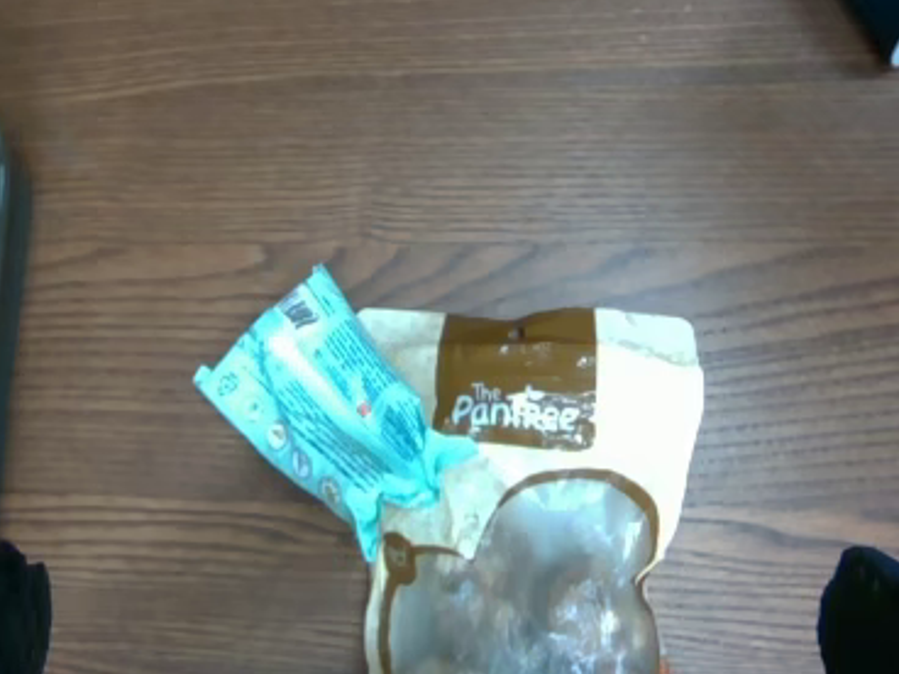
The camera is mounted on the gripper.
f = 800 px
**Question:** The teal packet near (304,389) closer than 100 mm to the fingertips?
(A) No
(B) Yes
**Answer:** A

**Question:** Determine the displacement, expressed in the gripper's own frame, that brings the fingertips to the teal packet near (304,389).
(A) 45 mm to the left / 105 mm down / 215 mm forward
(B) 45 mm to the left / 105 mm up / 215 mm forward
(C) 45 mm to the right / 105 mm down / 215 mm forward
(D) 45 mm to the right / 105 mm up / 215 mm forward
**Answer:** A

